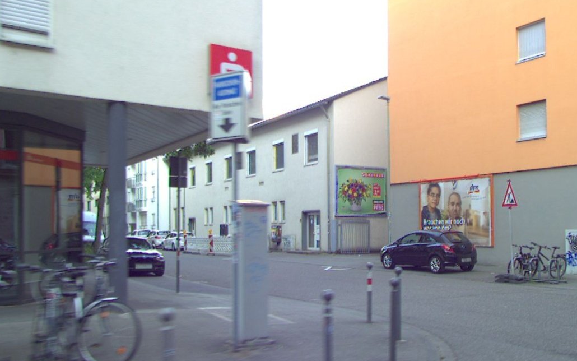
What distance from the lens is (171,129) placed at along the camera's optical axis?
1148cm

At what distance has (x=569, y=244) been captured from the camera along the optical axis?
18.6 meters

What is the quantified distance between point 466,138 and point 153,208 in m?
41.6

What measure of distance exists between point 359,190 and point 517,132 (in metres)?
12.7

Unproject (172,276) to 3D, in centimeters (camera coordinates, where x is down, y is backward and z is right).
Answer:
(319, -1897, -402)

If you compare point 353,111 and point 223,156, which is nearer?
point 353,111

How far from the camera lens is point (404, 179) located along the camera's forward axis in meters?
25.4

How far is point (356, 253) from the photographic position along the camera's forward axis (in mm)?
31374

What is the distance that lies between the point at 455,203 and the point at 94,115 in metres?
16.7

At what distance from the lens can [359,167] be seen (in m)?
32.6

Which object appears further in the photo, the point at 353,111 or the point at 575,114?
the point at 353,111

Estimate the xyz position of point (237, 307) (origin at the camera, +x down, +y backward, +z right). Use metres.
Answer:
(1.42, -6.36, -0.59)

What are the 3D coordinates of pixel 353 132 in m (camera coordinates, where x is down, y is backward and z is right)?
(-2.63, -32.59, 3.74)

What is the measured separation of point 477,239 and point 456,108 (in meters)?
5.22

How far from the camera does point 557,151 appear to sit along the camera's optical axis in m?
19.3

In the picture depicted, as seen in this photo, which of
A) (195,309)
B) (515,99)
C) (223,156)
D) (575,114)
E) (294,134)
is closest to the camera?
(195,309)

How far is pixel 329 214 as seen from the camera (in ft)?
104

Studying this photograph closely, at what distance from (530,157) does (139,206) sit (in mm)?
48094

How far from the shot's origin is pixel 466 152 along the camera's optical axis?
22.5 metres

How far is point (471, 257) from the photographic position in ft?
62.1

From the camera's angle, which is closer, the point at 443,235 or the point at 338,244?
the point at 443,235

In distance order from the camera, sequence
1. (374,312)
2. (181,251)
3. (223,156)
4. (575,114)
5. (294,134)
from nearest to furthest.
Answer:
(374,312) → (181,251) → (575,114) → (294,134) → (223,156)

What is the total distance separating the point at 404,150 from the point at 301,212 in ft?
35.5
